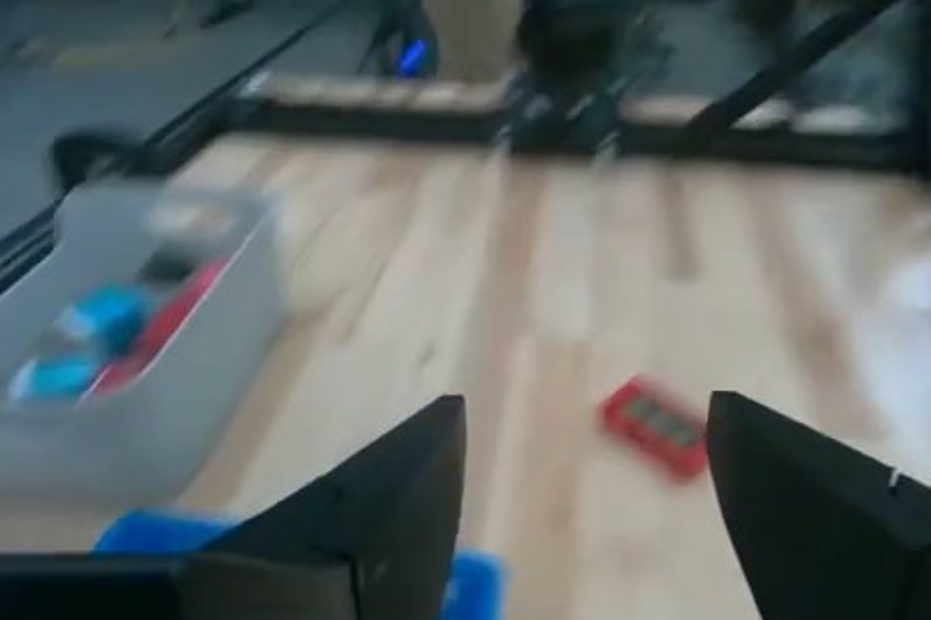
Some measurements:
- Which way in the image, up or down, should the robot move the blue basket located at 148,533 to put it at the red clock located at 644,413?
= up
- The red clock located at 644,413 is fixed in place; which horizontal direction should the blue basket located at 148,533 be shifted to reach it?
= right
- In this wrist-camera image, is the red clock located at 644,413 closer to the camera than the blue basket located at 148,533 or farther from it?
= farther
